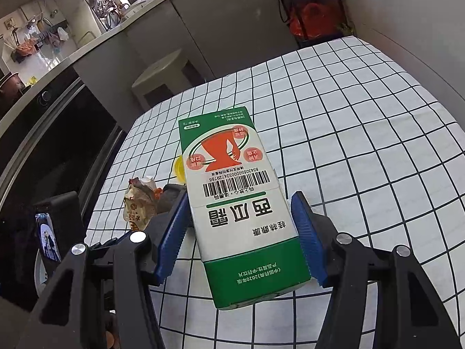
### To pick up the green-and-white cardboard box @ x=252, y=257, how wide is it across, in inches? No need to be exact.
Roughly 2 inches.

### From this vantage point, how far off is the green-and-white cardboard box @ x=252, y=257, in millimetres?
89 millimetres, roughly.

